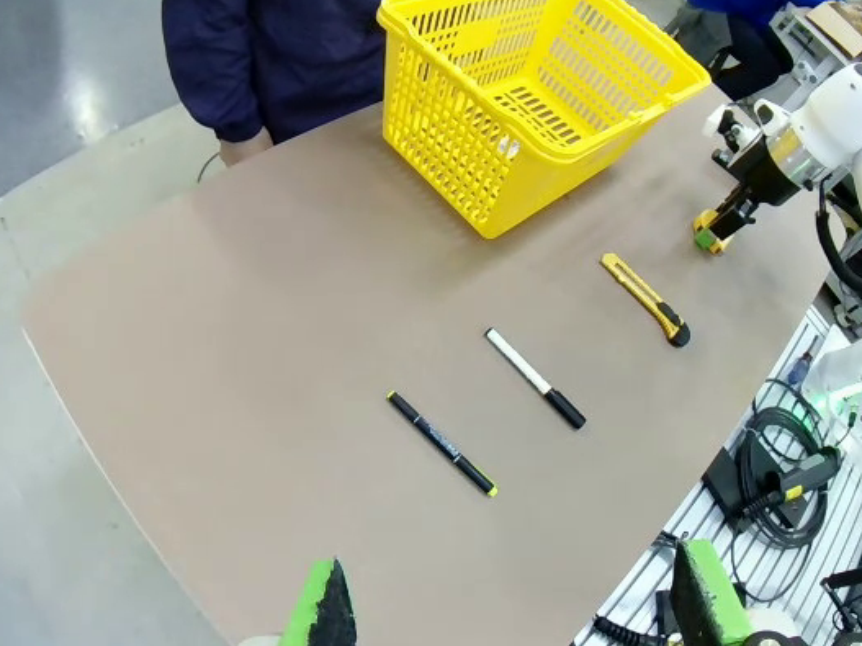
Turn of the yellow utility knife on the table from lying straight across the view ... 49 deg
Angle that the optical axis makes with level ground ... 58 deg
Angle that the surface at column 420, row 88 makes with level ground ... 81 deg
